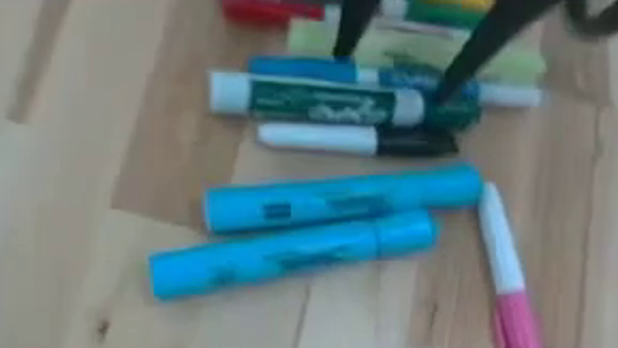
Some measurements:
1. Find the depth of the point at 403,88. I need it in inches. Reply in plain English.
The camera depth at the point at 403,88 is 12.6 in.
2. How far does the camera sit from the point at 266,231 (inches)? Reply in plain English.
The z-distance from the camera to the point at 266,231 is 11.3 in.
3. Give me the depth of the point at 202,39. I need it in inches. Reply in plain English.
The distance between the lens and the point at 202,39 is 12.7 in.
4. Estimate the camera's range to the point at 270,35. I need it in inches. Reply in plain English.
From where the picture was taken, the point at 270,35 is about 13.0 in away.
